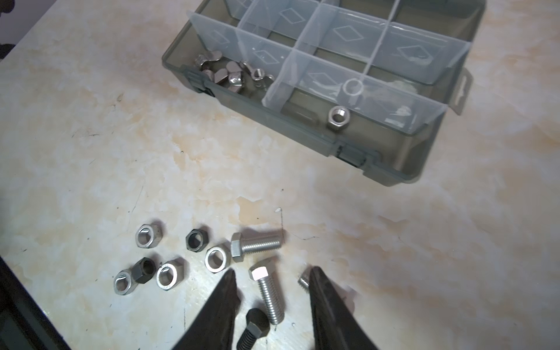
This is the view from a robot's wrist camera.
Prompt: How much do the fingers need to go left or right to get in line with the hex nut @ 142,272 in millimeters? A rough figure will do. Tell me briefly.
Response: Looks like 132 mm left.

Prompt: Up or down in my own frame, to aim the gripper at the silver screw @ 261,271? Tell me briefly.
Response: It's down.

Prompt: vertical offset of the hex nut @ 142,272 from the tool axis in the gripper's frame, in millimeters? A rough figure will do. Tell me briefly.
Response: It's 96 mm down in the gripper's frame.

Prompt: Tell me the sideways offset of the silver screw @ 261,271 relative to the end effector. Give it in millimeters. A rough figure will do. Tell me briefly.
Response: Maybe 9 mm left.

